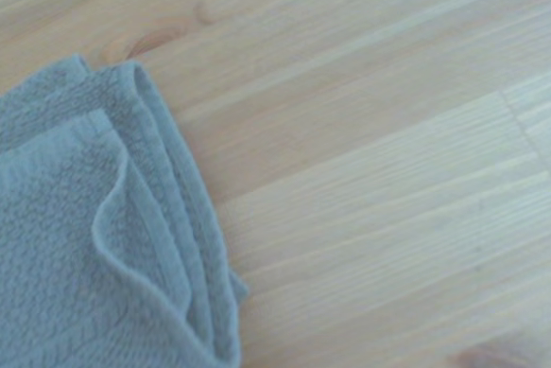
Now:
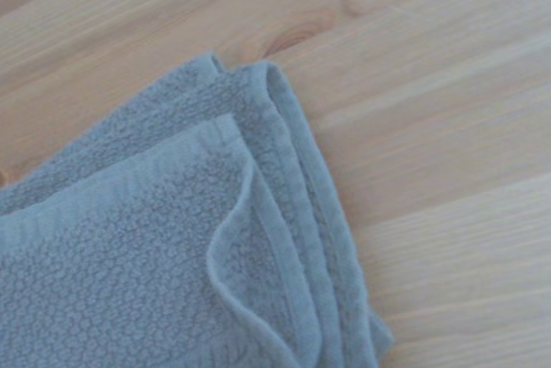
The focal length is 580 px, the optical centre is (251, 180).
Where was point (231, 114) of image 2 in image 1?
[102, 110]
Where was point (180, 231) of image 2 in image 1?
[60, 218]
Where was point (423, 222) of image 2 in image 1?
[270, 195]
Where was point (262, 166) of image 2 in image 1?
[133, 155]
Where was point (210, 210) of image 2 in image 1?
[88, 196]
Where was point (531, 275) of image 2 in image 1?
[351, 230]
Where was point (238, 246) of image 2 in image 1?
[116, 224]
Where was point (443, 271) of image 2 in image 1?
[286, 233]
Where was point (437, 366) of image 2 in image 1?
[283, 308]
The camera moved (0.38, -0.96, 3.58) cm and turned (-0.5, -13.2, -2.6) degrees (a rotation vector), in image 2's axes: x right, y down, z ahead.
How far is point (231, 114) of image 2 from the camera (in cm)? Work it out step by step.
In image 1: (102, 110)
Lens distortion: small
With the camera's turn undone = (102, 110) rotated by (0.5, 13.2, 2.6) degrees = (242, 104)
Disparity in x = 242 - 231 = 11 px
Pixels from centre = 242 - 251 = -9 px
Depth = (focal length * move right - pixels from centre * move ahead) / disparity = (580 * 0.38 - (-9) * 3.58) / 11 = (220.4 - (-32.22)) / 11 = 252.62 / 11 = 23.0 cm
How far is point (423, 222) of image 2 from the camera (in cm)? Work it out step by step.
In image 1: (270, 195)
Lens distortion: small
With the camera's turn undone = (270, 195) rotated by (0.5, 13.2, 2.6) degrees = (407, 194)
Disparity in y = 194 - 222 = -28 px
Pixels from centre = 194 - 180 = 14 px
Depth = (focal length * move down - pixels from centre * move ahead) / disparity = (580 * (-0.96) - 14 * 3.58) / (-28) = (-556.8 - 50.12) / (-28) = -606.92 / (-28) = 21.7 cm
